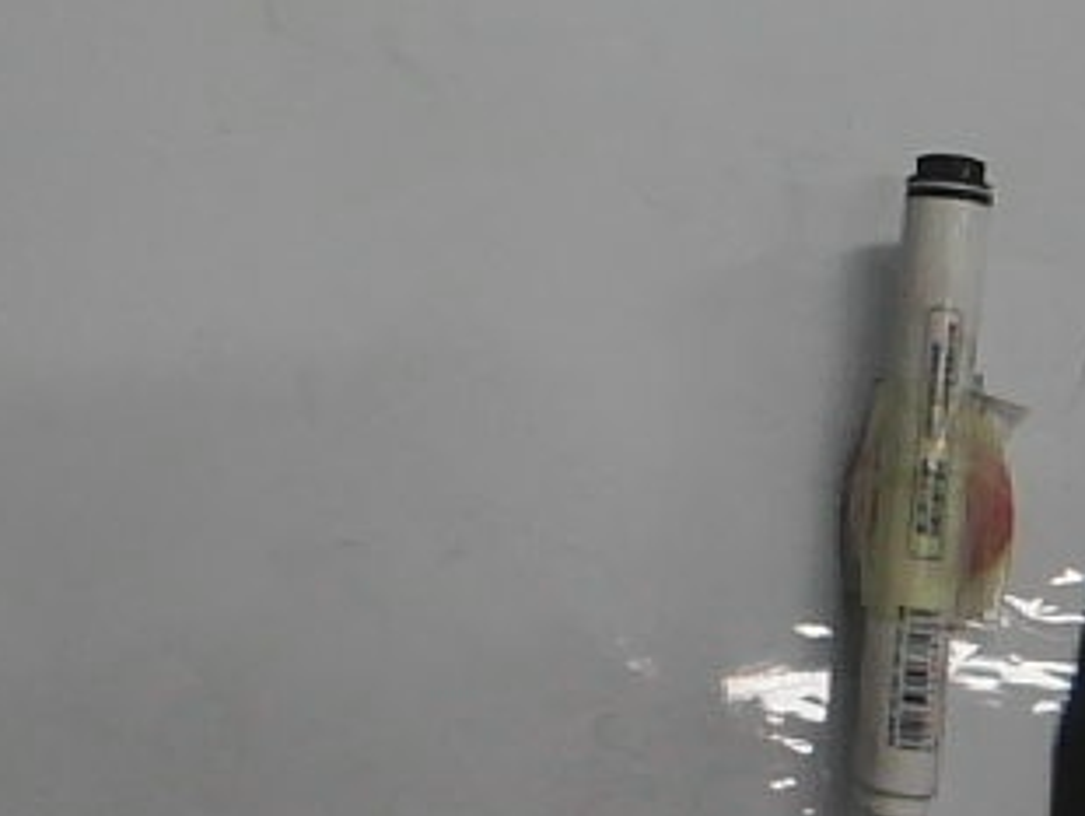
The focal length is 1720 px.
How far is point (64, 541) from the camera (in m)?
0.330
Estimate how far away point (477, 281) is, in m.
0.339
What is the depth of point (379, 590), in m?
0.328
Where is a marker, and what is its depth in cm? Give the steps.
Pixel: (929, 495)
Opposite edges: (927, 155), (927, 810)
Span in the image = 810 − 155 = 655 px
Actual span ≈ 11.4 cm
Depth = focal length × actual span ÷ span in the image = 1720 × 11.4 ÷ 655 = 29.9 cm
